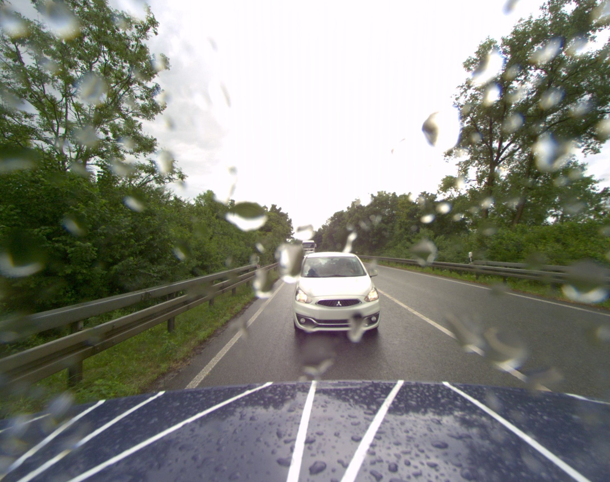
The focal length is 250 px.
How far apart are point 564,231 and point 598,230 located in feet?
3.02

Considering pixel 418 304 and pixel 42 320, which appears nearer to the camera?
pixel 42 320

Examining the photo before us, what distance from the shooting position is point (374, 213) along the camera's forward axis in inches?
1476

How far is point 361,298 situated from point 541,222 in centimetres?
3075

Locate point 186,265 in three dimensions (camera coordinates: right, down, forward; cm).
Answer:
(-406, 86, 898)

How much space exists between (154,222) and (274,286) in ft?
19.4

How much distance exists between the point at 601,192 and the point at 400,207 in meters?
19.1

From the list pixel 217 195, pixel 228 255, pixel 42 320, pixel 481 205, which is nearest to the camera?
pixel 42 320

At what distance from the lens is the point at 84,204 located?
5.64 metres

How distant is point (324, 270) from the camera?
7.11 m

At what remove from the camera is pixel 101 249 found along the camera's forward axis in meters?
5.93

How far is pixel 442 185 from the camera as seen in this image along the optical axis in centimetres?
2827

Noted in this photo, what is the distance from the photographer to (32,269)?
199 inches

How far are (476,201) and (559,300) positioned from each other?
2641cm

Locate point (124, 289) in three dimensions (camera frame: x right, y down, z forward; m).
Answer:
(-4.20, 1.15, 6.11)

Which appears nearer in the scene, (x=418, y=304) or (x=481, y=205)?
(x=418, y=304)

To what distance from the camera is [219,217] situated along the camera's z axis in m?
22.3

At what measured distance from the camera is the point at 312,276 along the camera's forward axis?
6600 millimetres

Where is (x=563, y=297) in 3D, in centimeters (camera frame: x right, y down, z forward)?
(824, 179, 767)

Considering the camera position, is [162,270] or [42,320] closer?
[42,320]

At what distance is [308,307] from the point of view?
4.59 m

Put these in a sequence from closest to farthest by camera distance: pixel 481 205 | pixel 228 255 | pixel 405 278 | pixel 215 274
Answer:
1. pixel 215 274
2. pixel 228 255
3. pixel 405 278
4. pixel 481 205

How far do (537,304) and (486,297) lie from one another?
54.6 inches
